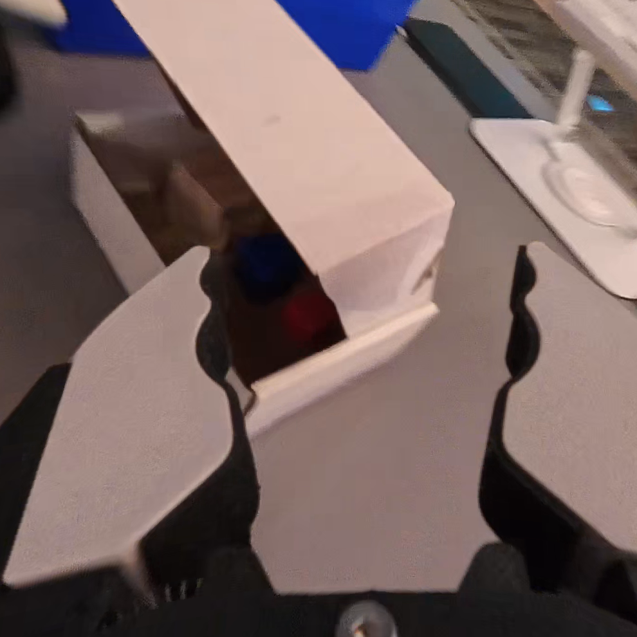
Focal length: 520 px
How far from the camera would you say point (229, 150) is?
A) 5.9 in B) 3.2 in C) 1.8 in D) 1.0 in
A)
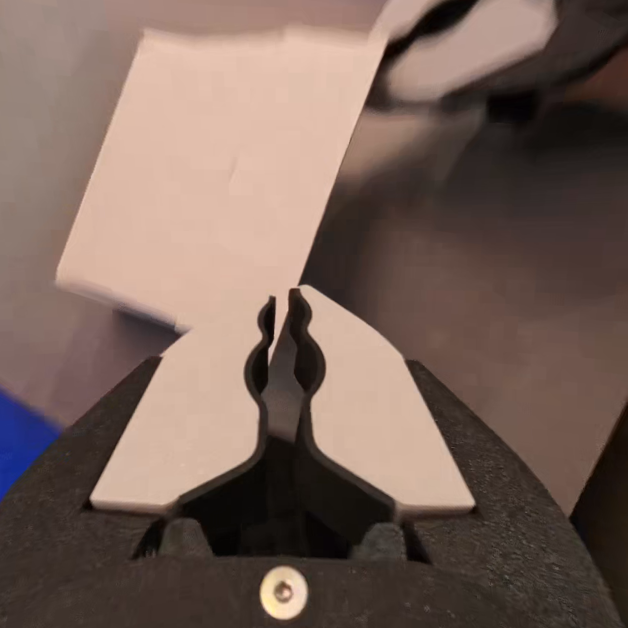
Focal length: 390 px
How far from the camera would you say point (117, 269) is?
A) 2.5 in B) 4.4 in C) 13.7 in D) 7.7 in
D)
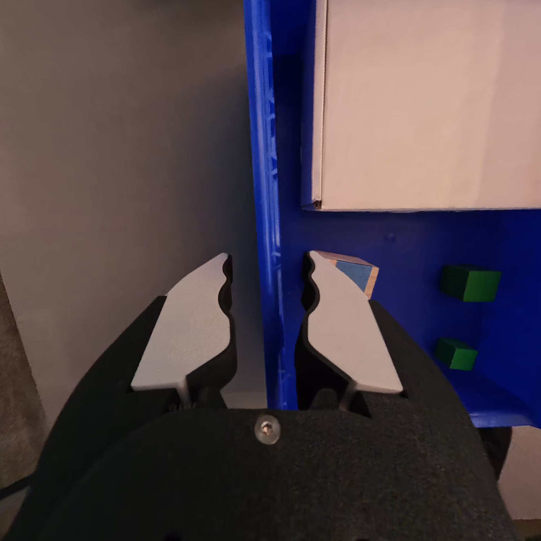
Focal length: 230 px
How far from the camera would you say point (312, 336) is?
A) 1.9 in B) 3.0 in
B)
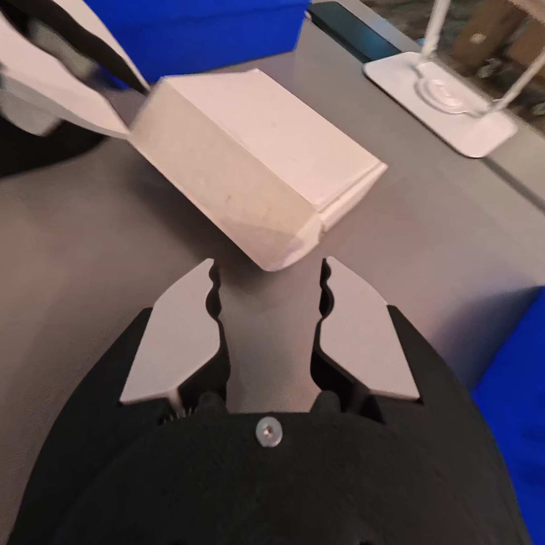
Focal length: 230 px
How far from the camera would you say point (328, 111) is?
A) 6.6 in B) 11.8 in
B)
